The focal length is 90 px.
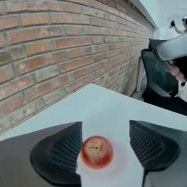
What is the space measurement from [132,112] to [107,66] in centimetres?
44.7

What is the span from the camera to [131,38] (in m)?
0.835

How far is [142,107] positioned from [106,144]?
247 millimetres

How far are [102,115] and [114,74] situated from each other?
0.537m

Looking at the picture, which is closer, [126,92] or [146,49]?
[146,49]

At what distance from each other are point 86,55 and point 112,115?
1.183ft

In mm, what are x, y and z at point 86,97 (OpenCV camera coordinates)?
(-37, 23, 452)

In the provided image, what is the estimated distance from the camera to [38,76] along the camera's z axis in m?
0.334

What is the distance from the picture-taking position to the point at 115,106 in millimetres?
372

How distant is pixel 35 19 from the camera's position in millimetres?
233

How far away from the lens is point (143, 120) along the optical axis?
29.0 cm

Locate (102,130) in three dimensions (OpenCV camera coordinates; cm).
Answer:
(3.1, 12.8, 29.4)

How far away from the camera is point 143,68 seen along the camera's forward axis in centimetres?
140.2

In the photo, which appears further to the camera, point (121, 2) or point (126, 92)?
point (126, 92)

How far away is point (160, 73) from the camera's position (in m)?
0.765

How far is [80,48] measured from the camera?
16.86 inches

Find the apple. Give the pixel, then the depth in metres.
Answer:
(97,152), 0.171 metres

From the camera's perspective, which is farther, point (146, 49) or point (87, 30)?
point (146, 49)
